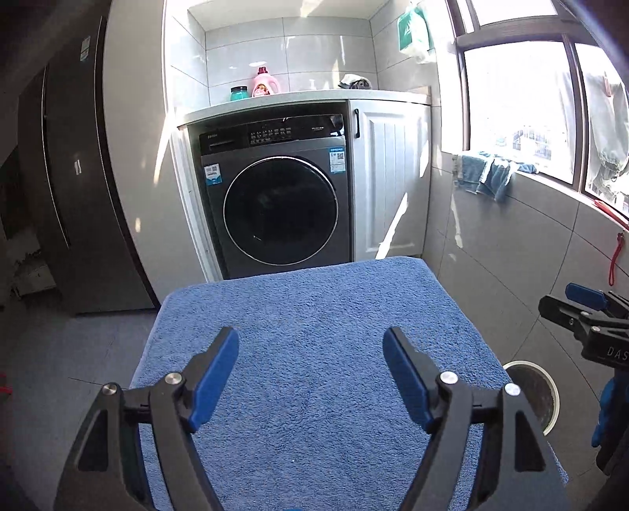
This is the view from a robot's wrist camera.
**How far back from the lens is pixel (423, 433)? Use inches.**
8.3 in

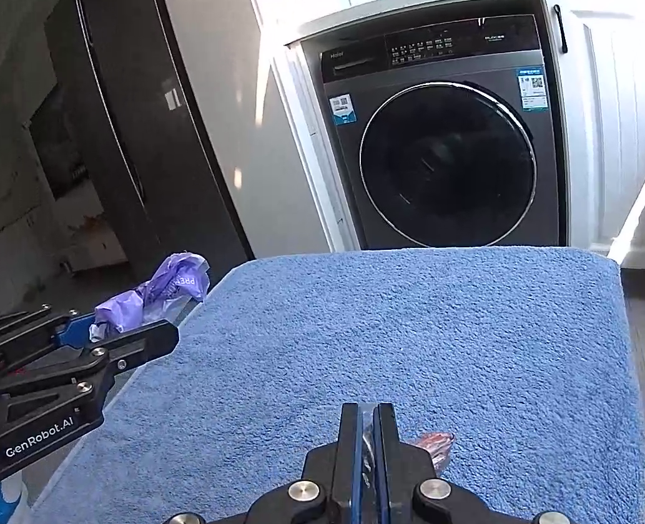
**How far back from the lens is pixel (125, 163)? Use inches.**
59.7 in

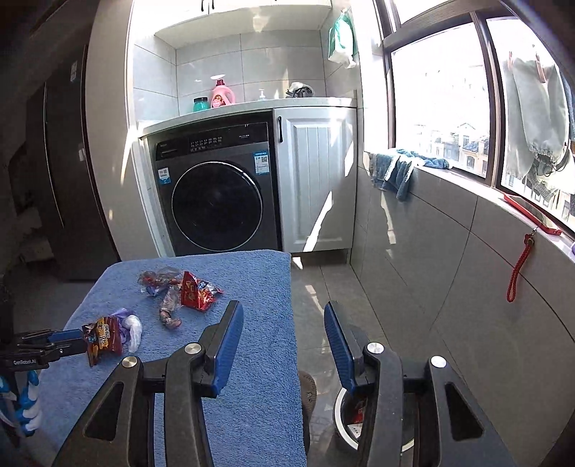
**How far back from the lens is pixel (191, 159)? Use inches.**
36.7 in

